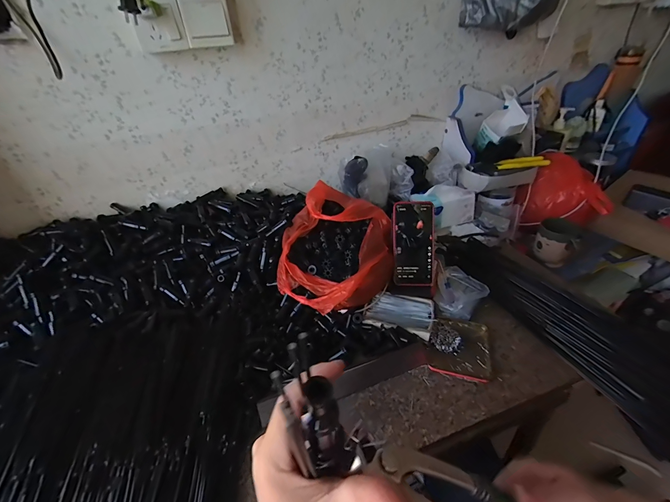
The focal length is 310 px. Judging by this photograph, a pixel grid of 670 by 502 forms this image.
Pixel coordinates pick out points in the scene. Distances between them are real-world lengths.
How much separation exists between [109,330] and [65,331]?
7.0 centimetres

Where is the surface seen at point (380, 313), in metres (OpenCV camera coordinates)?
(0.089, 0.122, 0.601)

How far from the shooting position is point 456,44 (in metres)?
0.82

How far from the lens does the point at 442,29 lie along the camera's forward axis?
0.80 metres

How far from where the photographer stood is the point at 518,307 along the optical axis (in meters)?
0.60

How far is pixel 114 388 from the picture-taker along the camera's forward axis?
1.584 ft

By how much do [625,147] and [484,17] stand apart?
777 millimetres

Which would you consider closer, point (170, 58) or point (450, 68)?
point (170, 58)

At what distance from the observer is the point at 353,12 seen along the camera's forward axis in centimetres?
70.3

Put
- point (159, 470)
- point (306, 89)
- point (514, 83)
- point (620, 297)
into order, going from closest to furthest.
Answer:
point (159, 470) → point (306, 89) → point (514, 83) → point (620, 297)

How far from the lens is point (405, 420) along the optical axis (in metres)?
0.47

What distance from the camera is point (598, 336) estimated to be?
0.52 m

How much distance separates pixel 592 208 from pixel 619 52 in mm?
616

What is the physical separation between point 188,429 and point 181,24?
2.280 ft

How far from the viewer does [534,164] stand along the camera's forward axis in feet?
2.80

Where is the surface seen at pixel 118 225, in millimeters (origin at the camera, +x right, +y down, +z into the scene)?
(-490, -57, 700)

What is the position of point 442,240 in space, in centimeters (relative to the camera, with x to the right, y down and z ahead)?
(28.2, -2.9, 81.3)

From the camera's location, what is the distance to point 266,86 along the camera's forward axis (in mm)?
718

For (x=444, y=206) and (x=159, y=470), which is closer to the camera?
(x=159, y=470)

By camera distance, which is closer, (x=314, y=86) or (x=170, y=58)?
(x=170, y=58)

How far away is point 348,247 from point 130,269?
0.46 m

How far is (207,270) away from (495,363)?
0.58 metres

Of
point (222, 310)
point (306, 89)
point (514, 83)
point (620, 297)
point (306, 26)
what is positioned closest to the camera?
point (222, 310)
